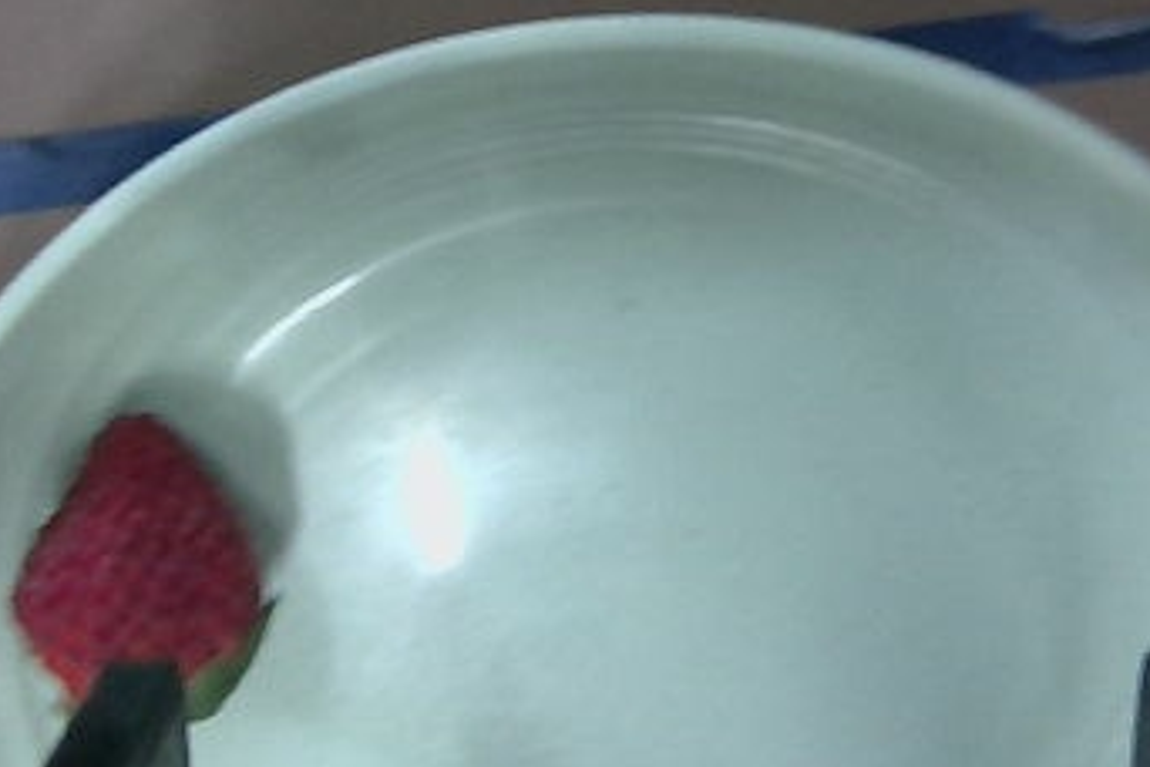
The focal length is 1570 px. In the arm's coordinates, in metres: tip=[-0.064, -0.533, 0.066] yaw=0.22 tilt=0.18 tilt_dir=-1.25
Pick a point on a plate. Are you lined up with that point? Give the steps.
Plate: at (738, 422)
Where the gripper would land: (632, 452)
Error right in the image ≈ 0.013 m
Error up in the image ≈ 0.004 m
Image right, in the arm's axes = (cos(yaw), sin(yaw)) = (cos(0.22), sin(0.22)) = (0.976, 0.218)
Image up, in the arm's axes = (-sin(yaw), cos(yaw)) = (-0.218, 0.976)
Move = error right × image right + error up × image up = 0.013 × (0.976, 0.218) + 0.004 × (-0.218, 0.976) = (0.012, 0.007) m
Goal = tip + move = (-0.064, -0.533) + (0.012, 0.007) = (-0.052, -0.526) m
Length of the move = √(0.012² + 0.007²) = 0.014 m
Lined up (within 0.02 m)? 0.014 < 0.02, so yes
